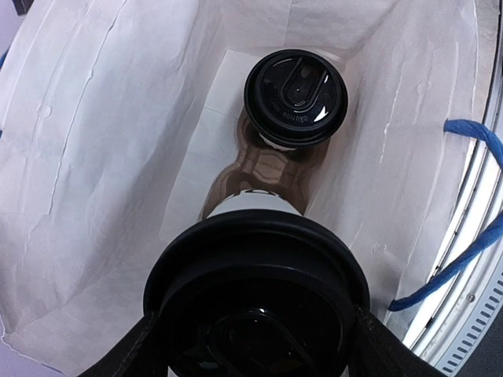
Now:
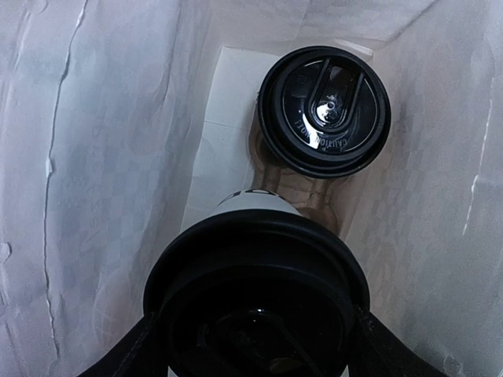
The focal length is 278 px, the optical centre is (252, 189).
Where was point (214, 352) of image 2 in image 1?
moved
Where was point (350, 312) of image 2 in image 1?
on the gripper
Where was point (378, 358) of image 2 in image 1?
on the gripper
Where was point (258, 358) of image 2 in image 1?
moved
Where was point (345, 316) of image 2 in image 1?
on the gripper
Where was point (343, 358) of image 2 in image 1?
on the gripper
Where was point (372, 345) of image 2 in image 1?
on the gripper
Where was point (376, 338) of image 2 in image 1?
on the gripper
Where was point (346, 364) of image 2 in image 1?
on the gripper
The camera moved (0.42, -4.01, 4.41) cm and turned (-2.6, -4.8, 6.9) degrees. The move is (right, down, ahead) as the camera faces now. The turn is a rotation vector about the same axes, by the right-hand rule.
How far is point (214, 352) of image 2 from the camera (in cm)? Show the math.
Same point in image 1: it moved, so can't triangulate
Depth: about 8.4 cm
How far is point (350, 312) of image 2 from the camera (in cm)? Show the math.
Same point in image 1: it moves with the camera, so can't triangulate
Depth: about 8.0 cm
